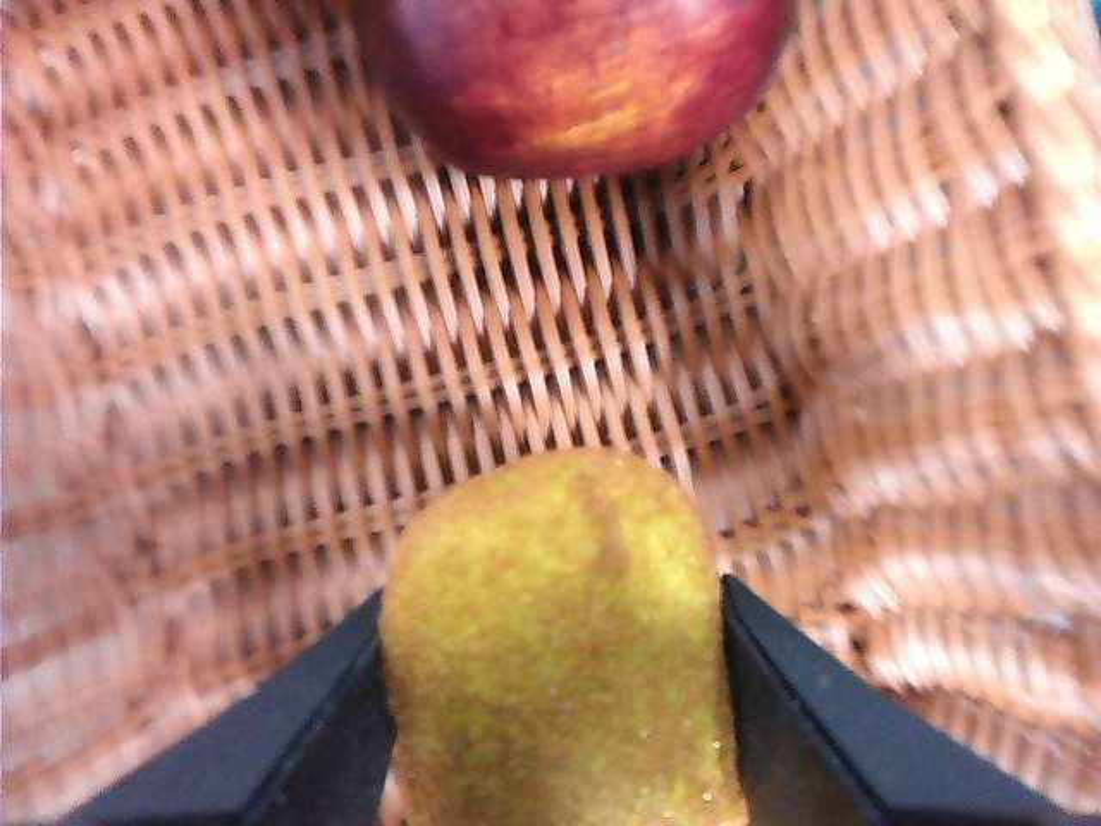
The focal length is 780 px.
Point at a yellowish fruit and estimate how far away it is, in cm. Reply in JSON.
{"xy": [559, 646], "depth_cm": 9.5}
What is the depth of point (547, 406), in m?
0.156
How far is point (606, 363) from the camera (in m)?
0.157
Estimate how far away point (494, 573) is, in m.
0.097
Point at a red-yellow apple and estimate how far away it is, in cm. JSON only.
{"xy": [568, 69], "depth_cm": 10.5}
